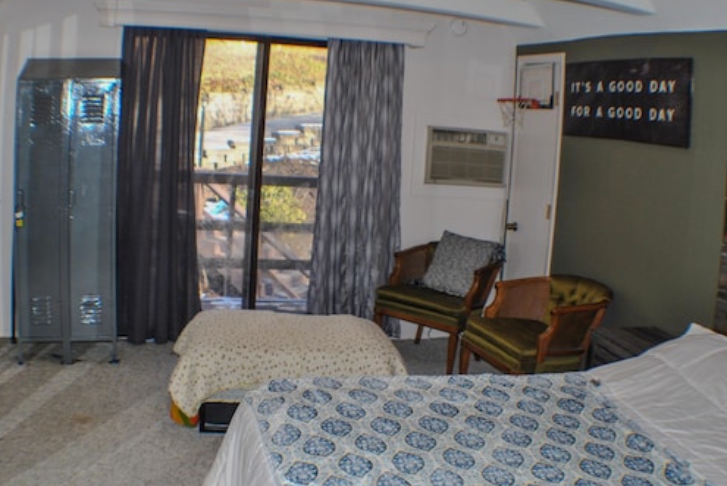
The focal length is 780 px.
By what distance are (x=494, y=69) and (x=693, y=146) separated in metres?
2.03

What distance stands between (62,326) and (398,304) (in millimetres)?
2203

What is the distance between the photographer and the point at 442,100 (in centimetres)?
584

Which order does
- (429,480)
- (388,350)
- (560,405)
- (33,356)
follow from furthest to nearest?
1. (33,356)
2. (388,350)
3. (560,405)
4. (429,480)

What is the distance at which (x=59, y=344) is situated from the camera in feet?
17.1

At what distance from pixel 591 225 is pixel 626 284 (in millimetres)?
522

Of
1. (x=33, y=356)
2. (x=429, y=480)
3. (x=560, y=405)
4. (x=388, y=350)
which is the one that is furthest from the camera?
(x=33, y=356)

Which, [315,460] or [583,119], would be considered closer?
[315,460]

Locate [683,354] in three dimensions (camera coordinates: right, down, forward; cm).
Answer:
(142, 50, 349)

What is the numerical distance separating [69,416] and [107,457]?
56cm

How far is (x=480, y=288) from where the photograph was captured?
17.4ft

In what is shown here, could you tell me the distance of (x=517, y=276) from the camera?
5887 millimetres

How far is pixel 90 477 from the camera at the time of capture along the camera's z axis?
348 cm

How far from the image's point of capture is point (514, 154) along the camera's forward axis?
596 centimetres

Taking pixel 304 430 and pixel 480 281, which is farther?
pixel 480 281

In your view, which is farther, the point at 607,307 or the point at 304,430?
the point at 607,307

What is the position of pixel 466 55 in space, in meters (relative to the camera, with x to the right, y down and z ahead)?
(0.76, -1.40, 5.82)

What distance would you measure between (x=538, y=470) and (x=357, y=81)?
3.59 meters

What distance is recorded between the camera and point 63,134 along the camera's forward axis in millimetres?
4714

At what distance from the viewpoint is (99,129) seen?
4759 millimetres

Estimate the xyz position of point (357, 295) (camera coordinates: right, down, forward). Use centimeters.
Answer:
(-4, 40, 583)

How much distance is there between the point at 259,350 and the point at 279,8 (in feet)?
8.33

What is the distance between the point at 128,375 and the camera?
4.80 m
